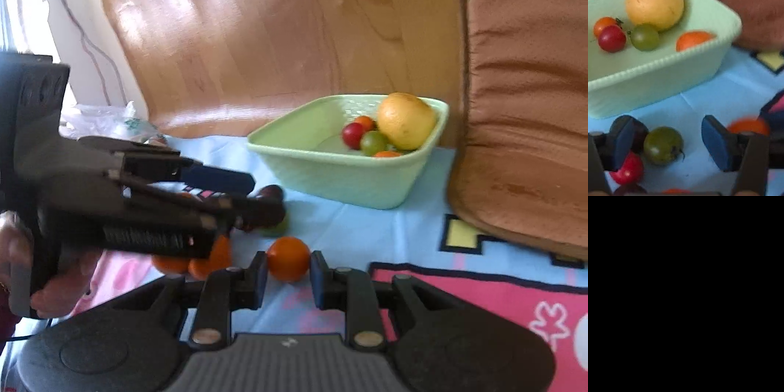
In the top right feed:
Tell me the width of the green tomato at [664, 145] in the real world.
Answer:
3 centimeters.
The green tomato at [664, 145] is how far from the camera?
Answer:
16 centimeters.
